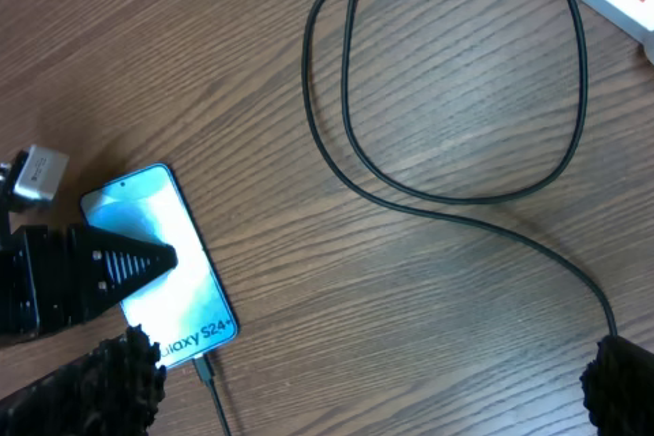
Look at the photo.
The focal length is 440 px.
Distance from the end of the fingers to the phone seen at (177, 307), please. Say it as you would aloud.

Thirty-four centimetres.

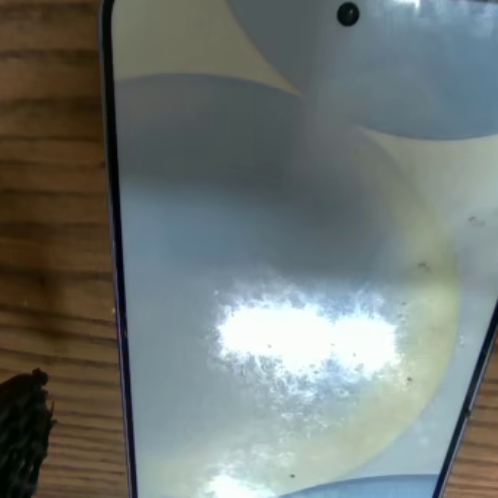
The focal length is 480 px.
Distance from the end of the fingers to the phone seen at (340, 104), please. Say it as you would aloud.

Six centimetres.

